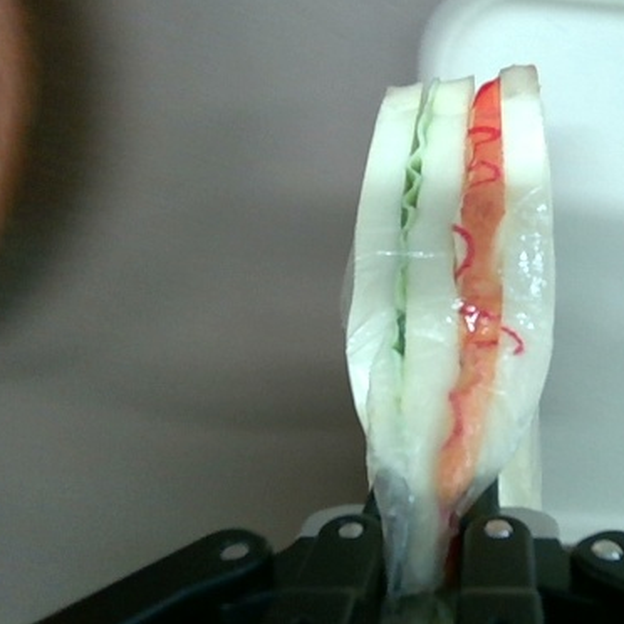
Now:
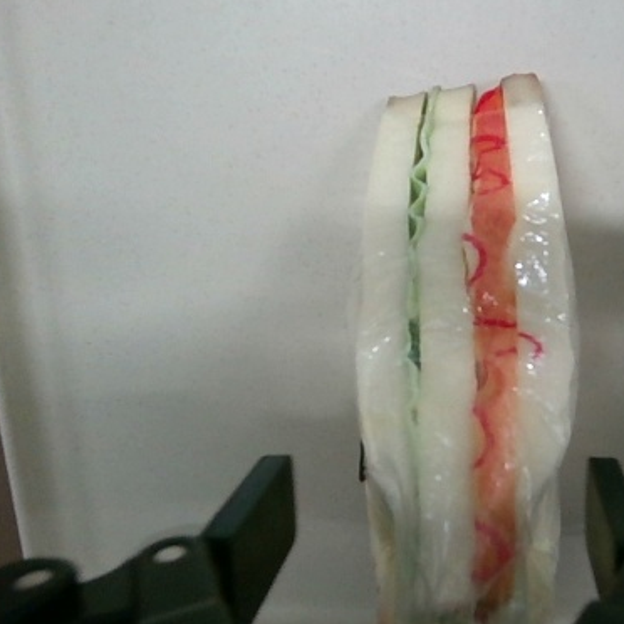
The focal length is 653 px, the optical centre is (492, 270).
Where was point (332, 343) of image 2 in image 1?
out of view
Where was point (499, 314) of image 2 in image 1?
moved
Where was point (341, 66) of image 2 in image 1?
out of view
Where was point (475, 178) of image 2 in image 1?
moved
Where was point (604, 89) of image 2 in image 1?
out of view
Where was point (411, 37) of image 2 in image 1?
out of view
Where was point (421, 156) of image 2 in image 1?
moved
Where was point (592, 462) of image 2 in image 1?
on the gripper
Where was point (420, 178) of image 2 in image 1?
moved
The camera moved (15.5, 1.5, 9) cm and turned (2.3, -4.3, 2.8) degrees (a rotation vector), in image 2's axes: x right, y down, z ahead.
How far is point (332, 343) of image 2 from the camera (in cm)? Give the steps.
In image 1: out of view, so can't triangulate
Depth ≈ 21.7 cm
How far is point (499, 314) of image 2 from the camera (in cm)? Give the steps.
In image 1: it moved, so can't triangulate
Depth ≈ 14.9 cm
